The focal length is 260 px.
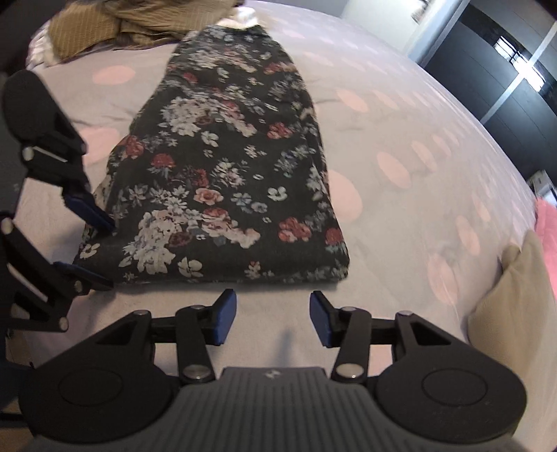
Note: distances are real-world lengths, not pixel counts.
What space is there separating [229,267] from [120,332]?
9.0 cm

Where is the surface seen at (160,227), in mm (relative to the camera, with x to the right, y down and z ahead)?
(-72, -5, 152)

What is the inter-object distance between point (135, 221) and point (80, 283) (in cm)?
6.1

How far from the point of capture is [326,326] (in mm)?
94

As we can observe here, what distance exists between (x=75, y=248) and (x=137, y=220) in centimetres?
5.7

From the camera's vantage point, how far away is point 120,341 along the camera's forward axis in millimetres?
68

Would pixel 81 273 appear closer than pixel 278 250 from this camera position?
Yes

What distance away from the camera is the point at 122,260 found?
0.13 m

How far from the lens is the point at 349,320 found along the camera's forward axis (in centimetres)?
9.2

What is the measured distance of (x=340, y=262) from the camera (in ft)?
0.61

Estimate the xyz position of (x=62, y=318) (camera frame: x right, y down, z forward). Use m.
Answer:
(-0.090, 0.035, 0.078)

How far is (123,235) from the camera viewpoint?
0.470 ft

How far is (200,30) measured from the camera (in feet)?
0.93

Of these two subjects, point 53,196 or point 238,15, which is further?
point 238,15

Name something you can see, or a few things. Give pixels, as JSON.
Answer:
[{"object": "tan crumpled garment", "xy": [115, 27]}, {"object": "beige cushion", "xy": [512, 298]}]

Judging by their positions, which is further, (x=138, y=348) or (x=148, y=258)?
(x=148, y=258)

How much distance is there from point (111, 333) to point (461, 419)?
0.322 ft

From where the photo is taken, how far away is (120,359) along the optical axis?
0.05 meters
